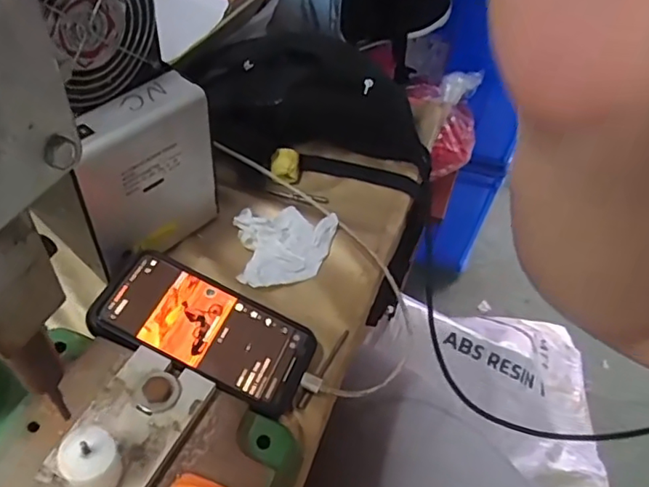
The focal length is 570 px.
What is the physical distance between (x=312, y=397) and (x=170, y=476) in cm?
12.6

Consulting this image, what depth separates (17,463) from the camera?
340mm

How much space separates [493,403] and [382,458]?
590mm

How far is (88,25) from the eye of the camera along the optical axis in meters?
0.385

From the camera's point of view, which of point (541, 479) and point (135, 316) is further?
point (541, 479)

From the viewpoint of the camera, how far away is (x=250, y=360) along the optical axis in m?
0.429

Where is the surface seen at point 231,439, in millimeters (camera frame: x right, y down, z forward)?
(-61, 127, 365)

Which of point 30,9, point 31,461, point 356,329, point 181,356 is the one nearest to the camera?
point 30,9

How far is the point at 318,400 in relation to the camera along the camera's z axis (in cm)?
43.3

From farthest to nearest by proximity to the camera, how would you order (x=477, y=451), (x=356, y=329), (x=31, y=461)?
(x=477, y=451), (x=356, y=329), (x=31, y=461)

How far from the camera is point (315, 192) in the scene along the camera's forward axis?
23.23 inches

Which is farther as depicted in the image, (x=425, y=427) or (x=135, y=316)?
(x=425, y=427)

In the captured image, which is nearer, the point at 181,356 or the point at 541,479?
the point at 181,356

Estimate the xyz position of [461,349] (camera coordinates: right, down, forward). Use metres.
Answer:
(0.241, 0.187, 1.024)

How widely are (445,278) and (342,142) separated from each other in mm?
959

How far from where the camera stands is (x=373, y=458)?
51.2 cm

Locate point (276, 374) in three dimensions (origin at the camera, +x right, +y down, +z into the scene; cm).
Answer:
(-3.7, 10.0, 42.9)

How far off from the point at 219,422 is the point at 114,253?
0.173 meters

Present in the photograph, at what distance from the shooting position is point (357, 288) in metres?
0.501

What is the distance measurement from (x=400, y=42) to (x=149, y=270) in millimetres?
559

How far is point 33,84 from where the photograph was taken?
0.155 metres

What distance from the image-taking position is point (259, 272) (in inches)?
19.62

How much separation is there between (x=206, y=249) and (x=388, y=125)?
0.238 m
